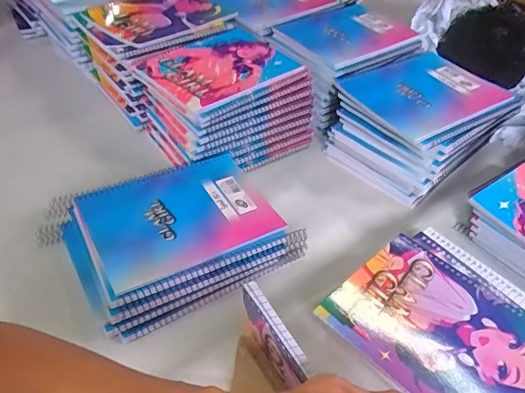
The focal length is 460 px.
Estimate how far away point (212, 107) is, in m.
0.620
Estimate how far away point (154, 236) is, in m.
0.491
